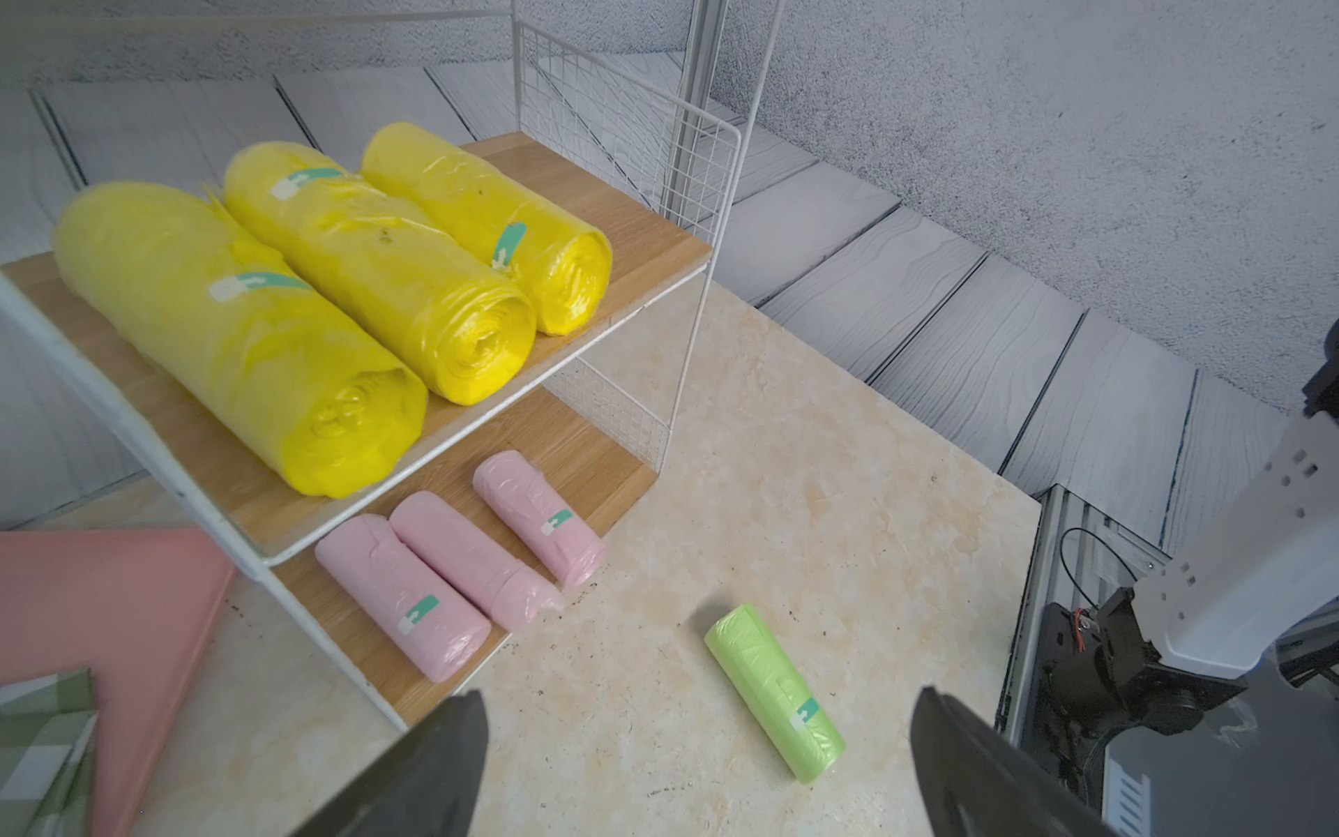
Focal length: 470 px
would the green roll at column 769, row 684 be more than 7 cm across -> No.
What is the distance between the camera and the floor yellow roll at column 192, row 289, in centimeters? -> 15.6 cm.
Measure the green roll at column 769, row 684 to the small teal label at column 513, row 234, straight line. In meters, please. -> 0.343 m.
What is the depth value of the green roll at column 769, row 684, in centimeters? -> 37.2 cm.
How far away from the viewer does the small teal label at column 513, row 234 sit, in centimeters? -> 21.6 cm.
